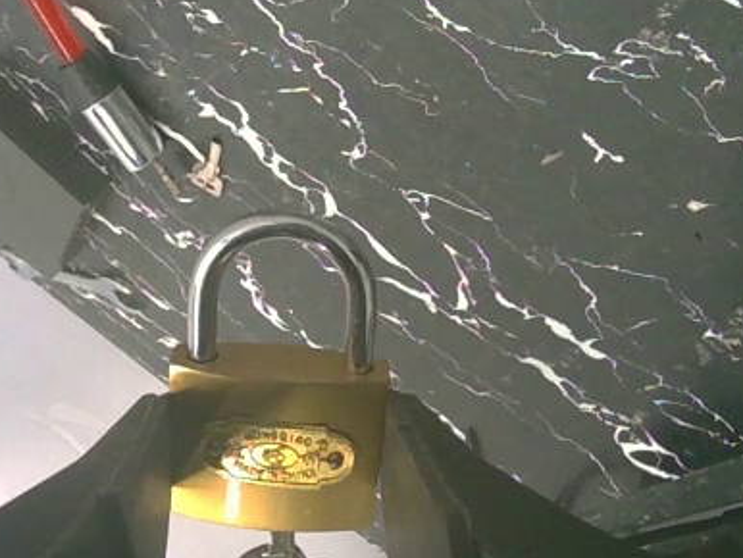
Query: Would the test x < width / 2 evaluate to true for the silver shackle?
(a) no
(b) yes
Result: b
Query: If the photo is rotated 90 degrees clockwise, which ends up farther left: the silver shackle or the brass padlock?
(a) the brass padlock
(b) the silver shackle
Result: a
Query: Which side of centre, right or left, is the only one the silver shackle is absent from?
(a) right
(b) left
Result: a
